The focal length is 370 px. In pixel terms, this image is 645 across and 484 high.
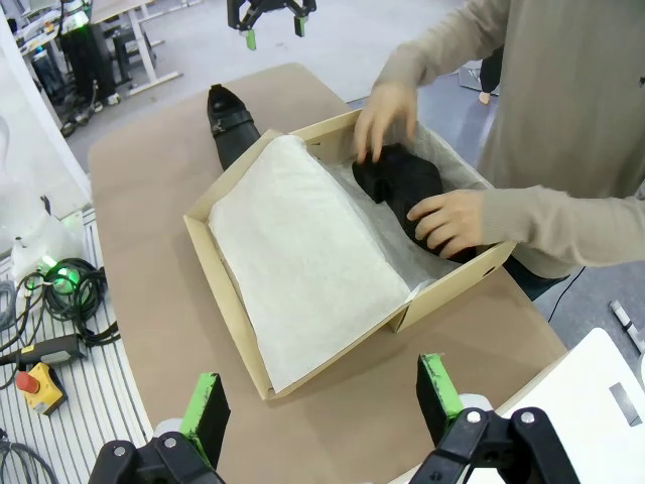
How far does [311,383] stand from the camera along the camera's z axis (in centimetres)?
46.7

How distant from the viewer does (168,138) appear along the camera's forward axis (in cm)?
79.9

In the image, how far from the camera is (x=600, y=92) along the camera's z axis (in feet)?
1.028

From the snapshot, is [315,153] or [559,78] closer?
[559,78]

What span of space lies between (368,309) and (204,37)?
315.1cm

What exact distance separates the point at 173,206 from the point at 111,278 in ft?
0.607

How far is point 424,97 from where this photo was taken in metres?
1.997

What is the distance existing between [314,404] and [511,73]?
1.770 feet

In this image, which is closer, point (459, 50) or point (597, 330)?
point (597, 330)

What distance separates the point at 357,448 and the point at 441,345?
0.174m

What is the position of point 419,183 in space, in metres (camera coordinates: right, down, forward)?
(0.147, -0.101, 0.506)

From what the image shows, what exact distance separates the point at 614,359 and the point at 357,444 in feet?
1.100

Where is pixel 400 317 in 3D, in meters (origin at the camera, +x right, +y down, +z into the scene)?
(0.104, 0.079, 0.446)

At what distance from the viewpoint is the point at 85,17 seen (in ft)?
5.870

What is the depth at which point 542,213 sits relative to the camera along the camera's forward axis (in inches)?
14.24

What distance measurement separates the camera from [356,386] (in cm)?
45.5

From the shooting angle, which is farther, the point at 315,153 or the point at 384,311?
the point at 315,153

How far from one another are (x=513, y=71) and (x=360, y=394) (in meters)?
0.499

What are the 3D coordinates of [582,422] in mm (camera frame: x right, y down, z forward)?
(296, 189, 303)

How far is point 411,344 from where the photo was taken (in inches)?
18.53

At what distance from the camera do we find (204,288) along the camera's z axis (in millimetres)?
569
